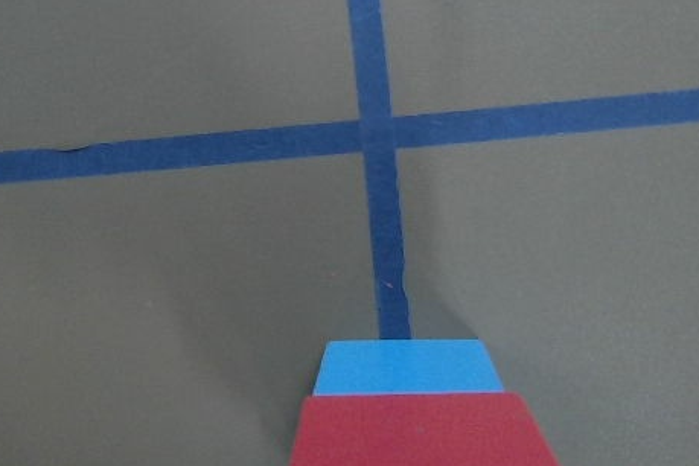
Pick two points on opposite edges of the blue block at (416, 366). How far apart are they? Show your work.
Actual size ≈ 4.8 cm
Endpoints: (320, 368), (492, 365)
Size in pixels = √((492 - 320)² + (368 - 365)²) = 172 px
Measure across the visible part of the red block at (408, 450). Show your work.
Actual size ≈ 5.5 cm
Endpoints: (294, 450), (550, 450)
Size in pixels = 550 - 294 = 256 px
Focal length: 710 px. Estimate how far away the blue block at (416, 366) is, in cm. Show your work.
Depth = focal length · actual size / size in pixels = 710 · 4.8 / 172 = 19.8 cm
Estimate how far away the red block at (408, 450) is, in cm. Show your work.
Depth = focal length · actual size / size in pixels = 710 · 5.5 / 256 = 15.3 cm
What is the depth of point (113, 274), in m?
0.224
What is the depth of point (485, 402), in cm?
17.5
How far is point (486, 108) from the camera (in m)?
0.219
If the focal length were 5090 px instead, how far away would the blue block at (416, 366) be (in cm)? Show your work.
Depth = focal length · actual size / size in pixels = 5090 · 4.8 / 172 = 142.0 cm
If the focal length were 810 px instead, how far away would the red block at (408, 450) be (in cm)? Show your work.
Depth = focal length · actual size / size in pixels = 810 · 5.5 / 256 = 17.4 cm
